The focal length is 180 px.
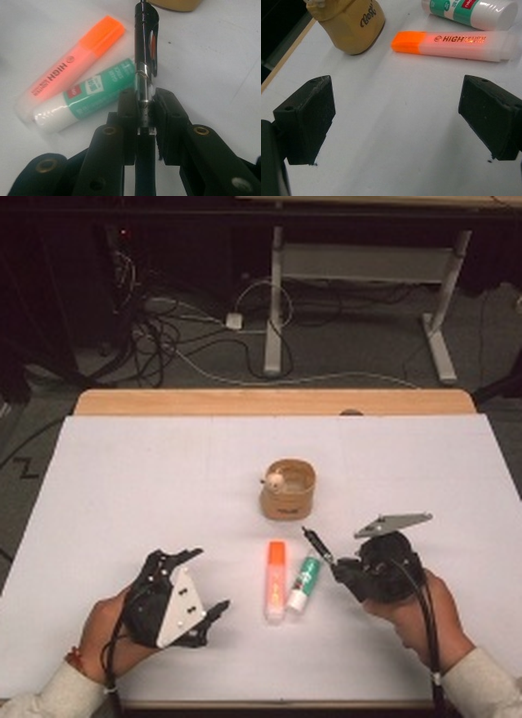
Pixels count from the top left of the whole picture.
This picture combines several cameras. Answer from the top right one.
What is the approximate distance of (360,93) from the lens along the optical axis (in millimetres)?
206

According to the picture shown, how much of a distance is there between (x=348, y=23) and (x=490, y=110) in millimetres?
185

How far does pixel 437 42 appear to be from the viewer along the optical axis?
0.555ft

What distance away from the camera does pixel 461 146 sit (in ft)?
0.417

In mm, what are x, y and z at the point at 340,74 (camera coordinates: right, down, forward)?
(-72, -33, 246)

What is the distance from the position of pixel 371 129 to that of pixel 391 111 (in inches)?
1.02

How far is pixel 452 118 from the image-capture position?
0.462ft

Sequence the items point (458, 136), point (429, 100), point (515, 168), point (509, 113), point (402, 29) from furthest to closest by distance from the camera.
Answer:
1. point (402, 29)
2. point (429, 100)
3. point (458, 136)
4. point (515, 168)
5. point (509, 113)

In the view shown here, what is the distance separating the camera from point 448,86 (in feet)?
0.514

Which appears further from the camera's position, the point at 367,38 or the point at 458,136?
the point at 367,38

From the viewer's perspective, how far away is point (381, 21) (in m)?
0.243

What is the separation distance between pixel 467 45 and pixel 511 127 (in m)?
0.098

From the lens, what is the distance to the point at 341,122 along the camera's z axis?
19.8 cm

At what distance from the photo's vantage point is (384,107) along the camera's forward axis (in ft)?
0.588

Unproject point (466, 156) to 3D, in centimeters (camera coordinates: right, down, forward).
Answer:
(5.2, 4.0, 12.3)

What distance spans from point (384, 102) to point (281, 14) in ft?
5.544

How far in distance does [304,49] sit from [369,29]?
0.651 feet

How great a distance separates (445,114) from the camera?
14.5cm

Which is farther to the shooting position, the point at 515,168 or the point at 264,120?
the point at 515,168

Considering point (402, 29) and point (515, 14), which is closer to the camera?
point (515, 14)

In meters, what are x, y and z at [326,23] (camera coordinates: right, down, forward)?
(-0.079, -0.090, 0.212)

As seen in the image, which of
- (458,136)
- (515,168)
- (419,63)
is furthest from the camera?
(419,63)
